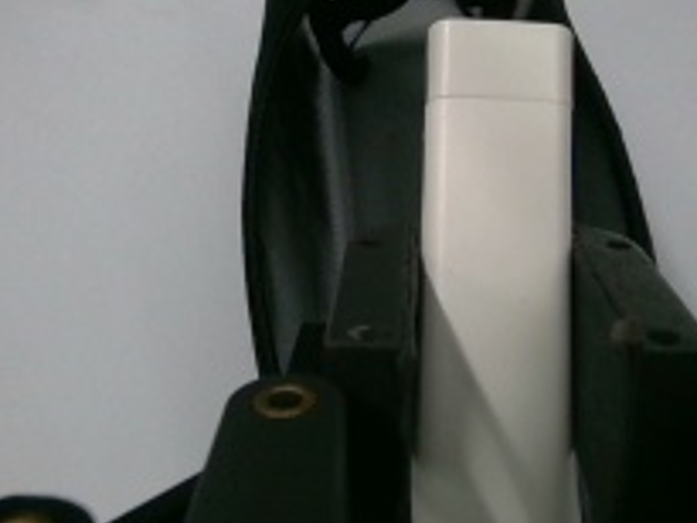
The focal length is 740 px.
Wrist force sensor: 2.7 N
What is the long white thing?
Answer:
It is a smooth rectangular bar with a seam near one end.
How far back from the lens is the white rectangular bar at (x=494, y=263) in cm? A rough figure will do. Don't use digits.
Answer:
Nine centimetres.
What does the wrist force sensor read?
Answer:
The wrist force sensor reads 2.7 N.
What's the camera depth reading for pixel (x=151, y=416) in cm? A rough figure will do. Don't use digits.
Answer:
Twenty-one centimetres.
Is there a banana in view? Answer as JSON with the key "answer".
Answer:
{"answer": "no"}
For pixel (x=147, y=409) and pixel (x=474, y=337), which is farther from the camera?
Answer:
Pixel (x=147, y=409).
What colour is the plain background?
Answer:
The background is light grey.
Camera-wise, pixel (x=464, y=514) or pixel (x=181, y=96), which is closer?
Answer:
Pixel (x=464, y=514).
